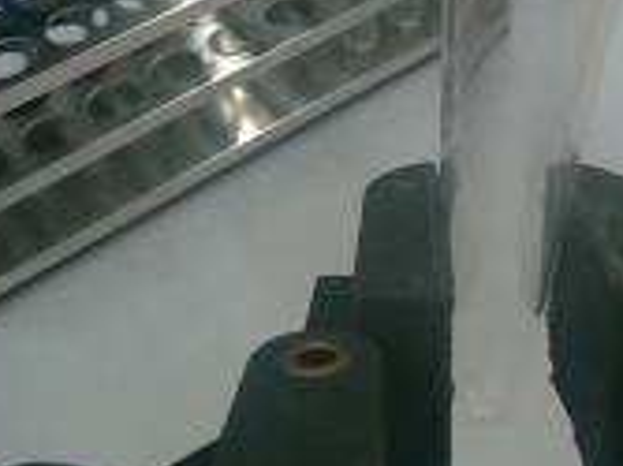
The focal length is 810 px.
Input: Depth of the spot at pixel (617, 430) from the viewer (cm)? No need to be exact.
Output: approximately 8 centimeters
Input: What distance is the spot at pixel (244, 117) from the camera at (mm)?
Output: approximately 299 millimeters
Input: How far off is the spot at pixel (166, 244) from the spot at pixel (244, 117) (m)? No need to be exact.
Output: approximately 0.05 meters
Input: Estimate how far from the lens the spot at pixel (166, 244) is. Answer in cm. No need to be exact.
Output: approximately 29 centimeters
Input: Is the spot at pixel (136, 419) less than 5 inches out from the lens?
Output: no
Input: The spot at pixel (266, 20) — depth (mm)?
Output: approximately 289 millimeters
